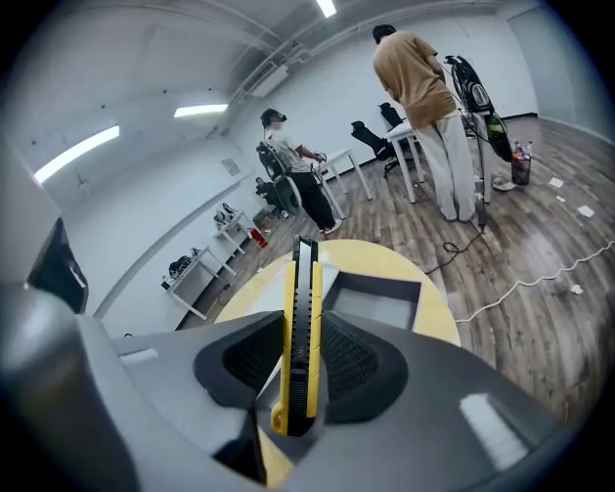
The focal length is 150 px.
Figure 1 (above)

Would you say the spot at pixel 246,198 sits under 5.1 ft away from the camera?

No.

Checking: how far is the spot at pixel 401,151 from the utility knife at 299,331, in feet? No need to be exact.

5 ft.

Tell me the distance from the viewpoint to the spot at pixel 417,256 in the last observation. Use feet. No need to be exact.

3 ft.

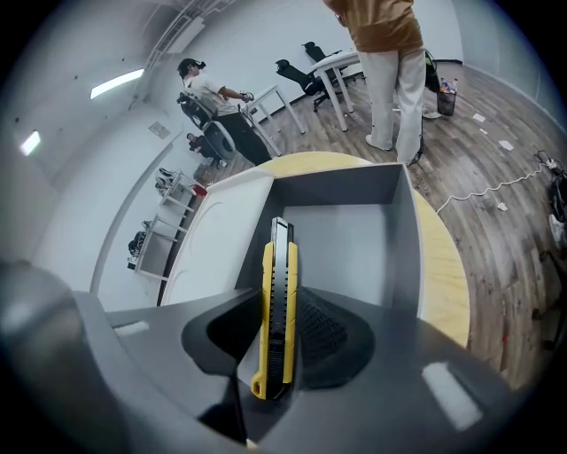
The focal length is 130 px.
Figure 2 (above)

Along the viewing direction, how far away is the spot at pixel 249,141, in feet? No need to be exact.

4 ft.

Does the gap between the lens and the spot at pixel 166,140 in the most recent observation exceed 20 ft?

No.

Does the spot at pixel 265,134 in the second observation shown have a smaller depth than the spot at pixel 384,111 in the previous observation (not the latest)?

Yes.

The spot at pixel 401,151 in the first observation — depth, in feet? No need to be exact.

3 ft.

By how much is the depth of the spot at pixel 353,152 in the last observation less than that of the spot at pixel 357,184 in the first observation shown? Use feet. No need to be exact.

5 ft.

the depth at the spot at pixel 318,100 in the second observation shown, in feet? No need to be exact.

6 ft.

